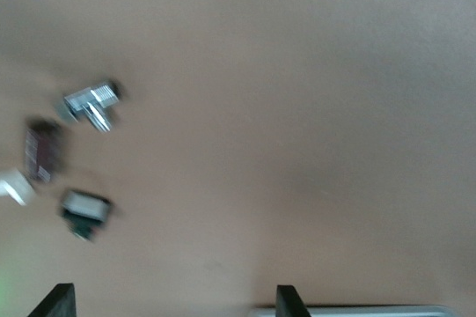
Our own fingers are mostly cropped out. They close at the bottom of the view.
L/R offset from the jaws to the metal fitting seen at (94,105) (centimeters; count right as positive): -8.3
Cam-frame gripper up/down to face the metal fitting seen at (94,105): up
end effector approach offset of the metal fitting seen at (94,105) (centimeters): 15.5
